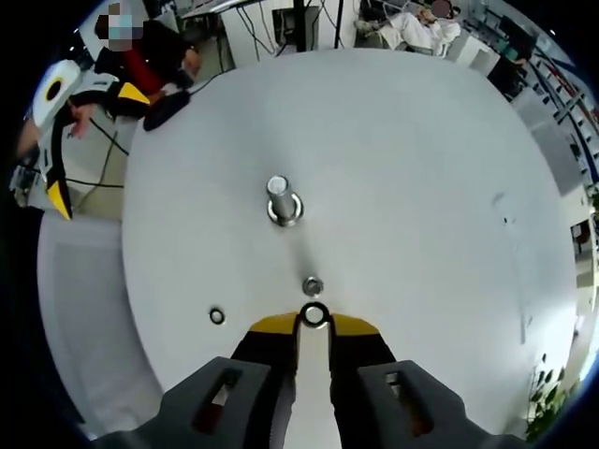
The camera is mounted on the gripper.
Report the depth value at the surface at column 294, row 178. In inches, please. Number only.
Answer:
8.8
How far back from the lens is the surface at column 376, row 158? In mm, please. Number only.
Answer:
229
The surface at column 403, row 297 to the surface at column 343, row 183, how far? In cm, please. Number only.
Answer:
14.5
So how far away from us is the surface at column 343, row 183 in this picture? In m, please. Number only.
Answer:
0.220
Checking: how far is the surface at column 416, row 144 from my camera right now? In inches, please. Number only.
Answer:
9.3
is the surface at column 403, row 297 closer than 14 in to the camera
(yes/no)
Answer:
yes
